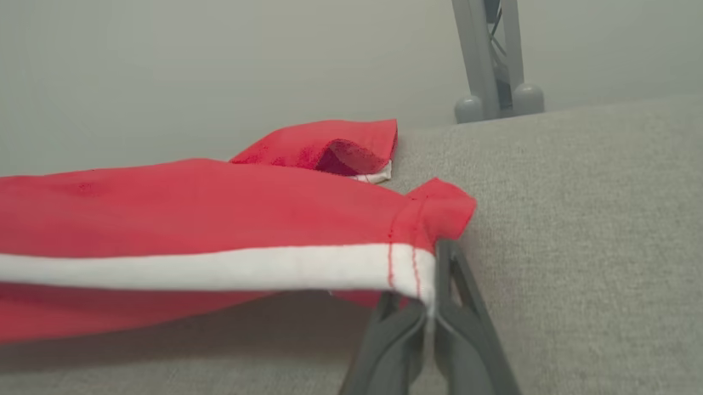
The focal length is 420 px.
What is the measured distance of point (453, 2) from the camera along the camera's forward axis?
44.7 cm

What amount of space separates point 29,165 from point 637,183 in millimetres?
965

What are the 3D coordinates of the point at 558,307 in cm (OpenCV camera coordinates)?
(8.5, 4.6, 16.1)

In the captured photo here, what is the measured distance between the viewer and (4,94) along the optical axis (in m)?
0.747

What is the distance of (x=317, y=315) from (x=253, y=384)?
40 millimetres

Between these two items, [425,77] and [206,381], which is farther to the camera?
[425,77]

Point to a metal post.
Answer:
(484, 8)

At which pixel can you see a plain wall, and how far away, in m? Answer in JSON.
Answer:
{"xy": [137, 8], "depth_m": 0.584}

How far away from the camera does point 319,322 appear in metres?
0.201

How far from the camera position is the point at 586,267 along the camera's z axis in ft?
0.567

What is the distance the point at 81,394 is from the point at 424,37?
44.9cm

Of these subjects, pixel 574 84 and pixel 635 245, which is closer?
pixel 635 245

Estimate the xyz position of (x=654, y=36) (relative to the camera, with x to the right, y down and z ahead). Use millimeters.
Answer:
(325, -177, 410)

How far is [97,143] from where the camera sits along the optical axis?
2.504 feet

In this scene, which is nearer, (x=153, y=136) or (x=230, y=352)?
(x=230, y=352)

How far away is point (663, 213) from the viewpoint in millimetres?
182

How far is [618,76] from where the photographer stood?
44.9 centimetres

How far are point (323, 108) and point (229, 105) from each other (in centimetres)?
14.1

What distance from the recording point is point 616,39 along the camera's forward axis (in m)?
0.427
